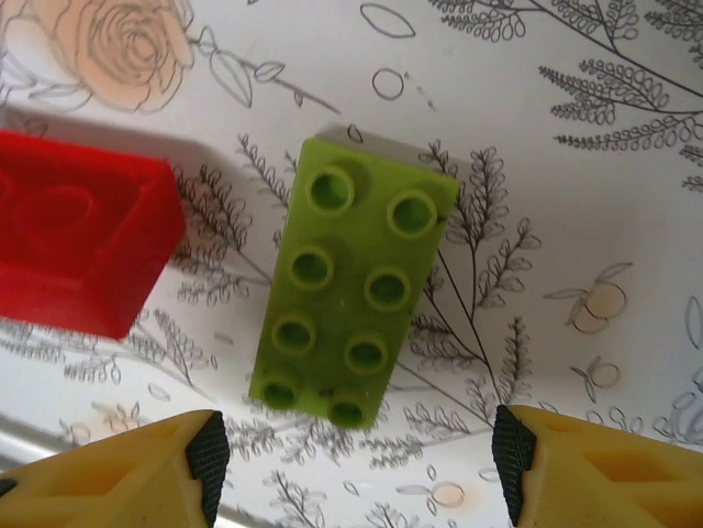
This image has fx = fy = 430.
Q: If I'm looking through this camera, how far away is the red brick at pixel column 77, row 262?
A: ~7.0 cm
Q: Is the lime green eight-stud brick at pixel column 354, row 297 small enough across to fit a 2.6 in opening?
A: yes
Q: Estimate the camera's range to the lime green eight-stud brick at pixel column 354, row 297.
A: ~9.1 cm
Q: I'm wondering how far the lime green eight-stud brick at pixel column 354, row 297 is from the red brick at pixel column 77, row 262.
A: ~5.1 cm
